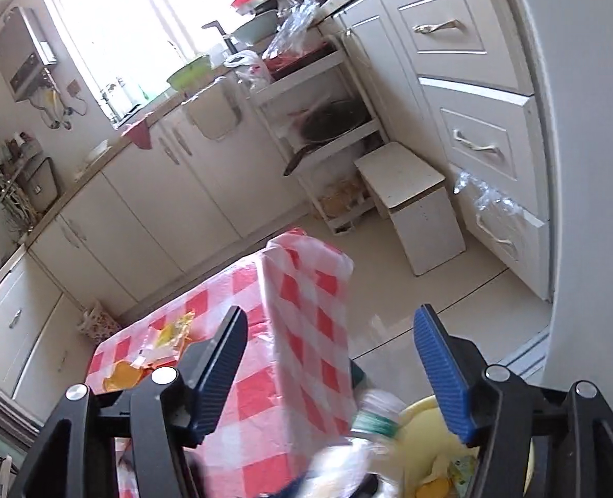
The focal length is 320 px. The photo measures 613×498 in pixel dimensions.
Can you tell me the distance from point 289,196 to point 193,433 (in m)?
1.398

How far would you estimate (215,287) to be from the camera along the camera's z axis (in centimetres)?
55.5

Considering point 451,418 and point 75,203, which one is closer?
point 451,418

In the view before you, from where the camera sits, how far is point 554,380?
0.321m

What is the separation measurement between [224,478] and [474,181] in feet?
2.249

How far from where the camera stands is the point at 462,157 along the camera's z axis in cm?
61.9

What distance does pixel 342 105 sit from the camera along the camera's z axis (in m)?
1.118

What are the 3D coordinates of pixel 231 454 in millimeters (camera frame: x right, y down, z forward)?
(-83, 219, 285)

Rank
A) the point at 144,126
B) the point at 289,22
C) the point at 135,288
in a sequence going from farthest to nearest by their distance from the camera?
the point at 135,288
the point at 144,126
the point at 289,22

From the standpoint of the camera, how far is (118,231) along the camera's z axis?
1.388 meters

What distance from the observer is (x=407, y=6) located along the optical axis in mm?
433

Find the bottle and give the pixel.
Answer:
(362, 446)

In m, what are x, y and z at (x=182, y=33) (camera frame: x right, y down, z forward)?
(-0.741, -1.210, 1.427)

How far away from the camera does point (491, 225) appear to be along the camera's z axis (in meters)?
0.634

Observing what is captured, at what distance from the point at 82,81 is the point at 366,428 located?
2.172 metres

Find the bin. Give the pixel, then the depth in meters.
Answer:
[414,414], 0.398 meters

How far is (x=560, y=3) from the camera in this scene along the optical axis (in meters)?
0.087

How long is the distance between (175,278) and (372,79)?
1.317m

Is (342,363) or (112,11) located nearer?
(342,363)
